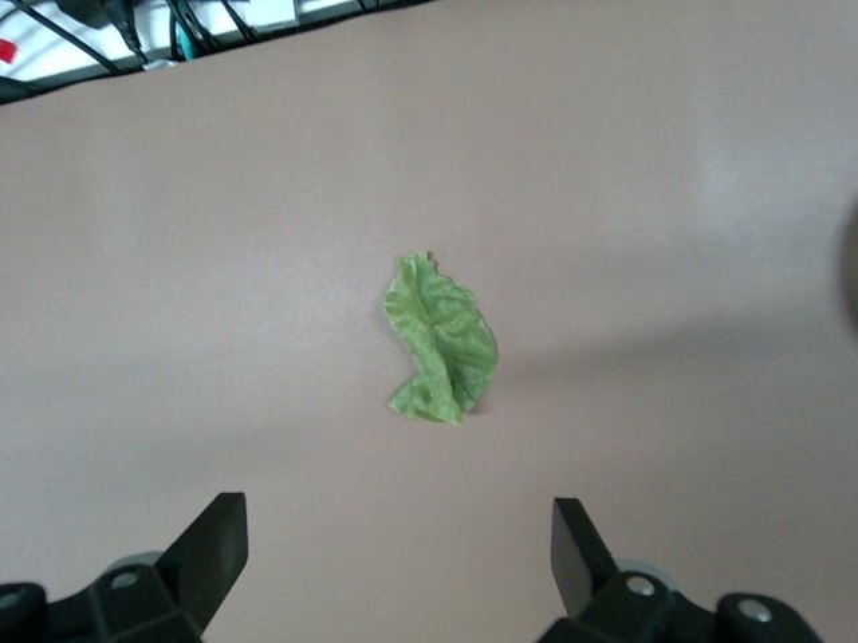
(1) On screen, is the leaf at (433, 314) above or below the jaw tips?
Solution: above
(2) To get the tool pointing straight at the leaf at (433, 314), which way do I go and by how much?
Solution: right: 1.0 centimeters, up: 4.9 centimeters
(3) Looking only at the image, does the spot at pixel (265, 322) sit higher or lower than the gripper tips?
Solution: higher
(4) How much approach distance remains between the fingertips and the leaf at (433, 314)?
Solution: 27.5 centimeters
